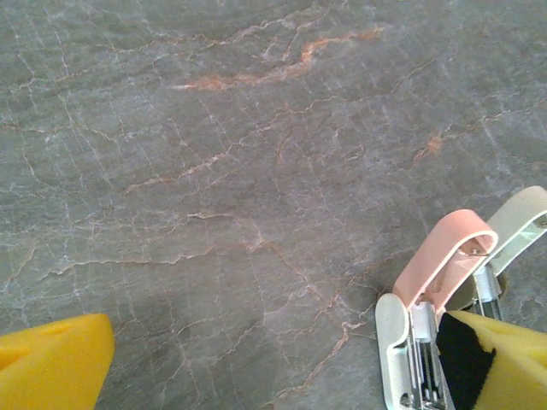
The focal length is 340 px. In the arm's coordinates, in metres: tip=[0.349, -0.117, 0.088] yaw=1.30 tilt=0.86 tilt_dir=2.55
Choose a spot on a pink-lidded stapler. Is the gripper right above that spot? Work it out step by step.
Pink-lidded stapler: at (444, 261)
Spot straight below the gripper: (220, 330)
Gap right in the picture ≈ 0.088 m
Gap up in the picture ≈ 0.028 m
Picture right, in the arm's axes = (cos(yaw), sin(yaw)) = (cos(1.30), sin(1.30)) = (0.267, 0.964)
Picture up, in the arm's axes = (-sin(yaw), cos(yaw)) = (-0.964, 0.267)
Move = gap right × picture right + gap up × picture up = 0.088 × (0.267, 0.964) + 0.028 × (-0.964, 0.267) = (-0.003, 0.092) m
Goal = tip + move = (0.349, -0.117) + (-0.003, 0.092) = (0.346, -0.025) m
Length of the move = √((-0.003)² + 0.092²) = 0.092 m
Lined up (within 0.02 m)? 0.092 ≥ 0.02, so no
